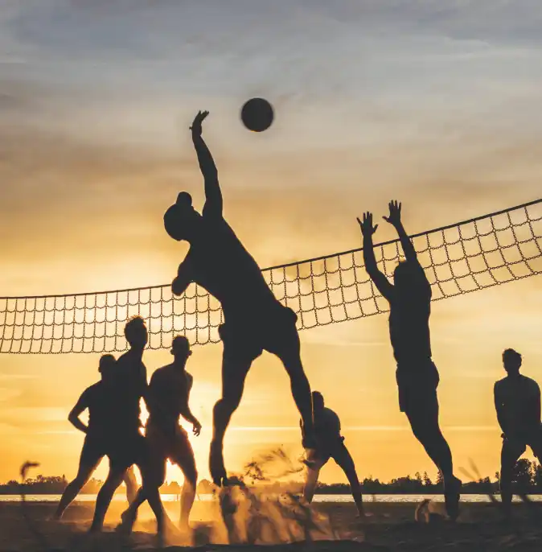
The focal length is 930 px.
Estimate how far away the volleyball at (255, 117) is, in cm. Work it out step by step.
Opposite edges: (257, 97), (257, 132)
Real size ~ 30.3 cm
Size in pixels = 132 - 97 = 35 px
Distance from the camera = focal length * real size / size in pixels = 930 * 30.3 / 35 = 805.1 cm
